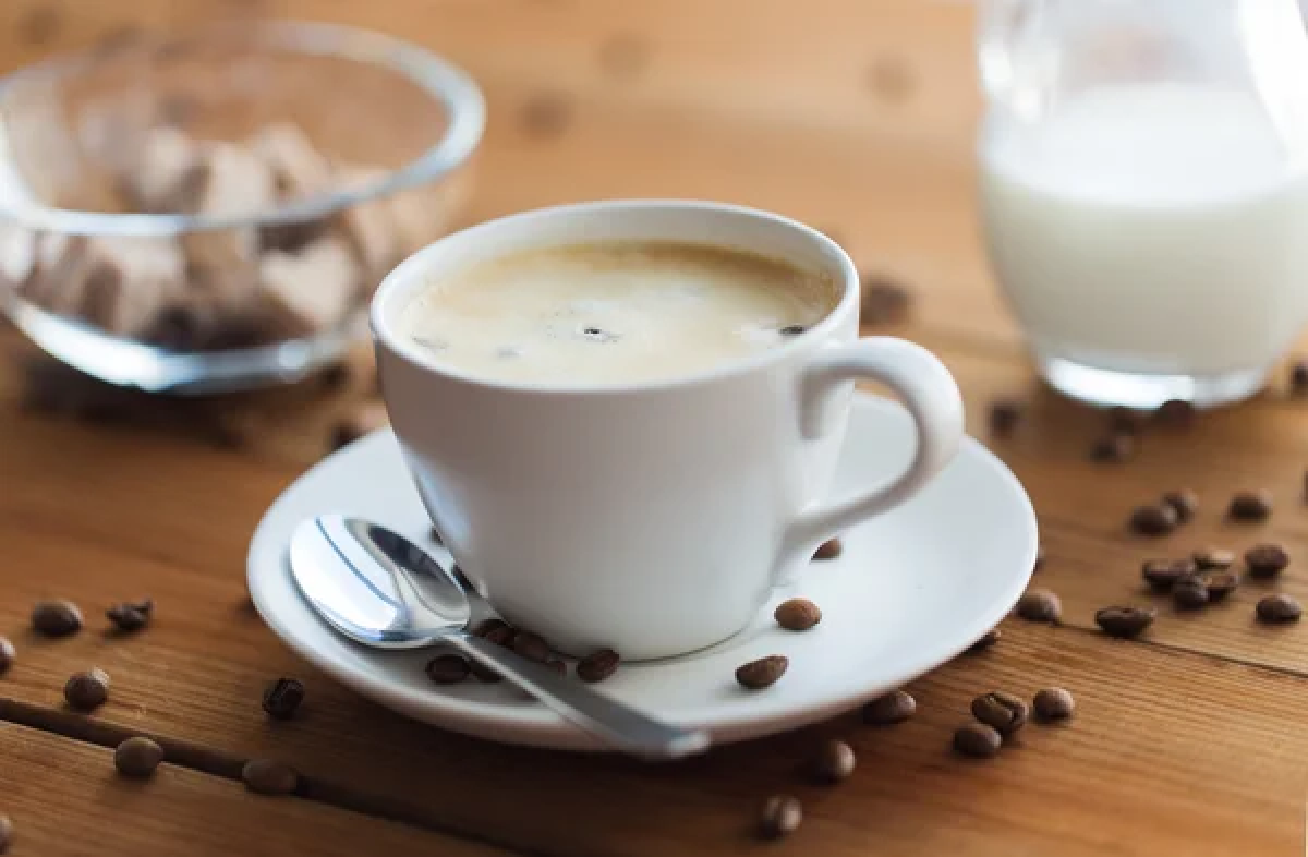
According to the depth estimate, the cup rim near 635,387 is 458 millimeters from the camera.
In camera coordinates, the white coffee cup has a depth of 464 millimeters.
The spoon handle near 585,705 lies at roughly 458 millimeters from the camera.
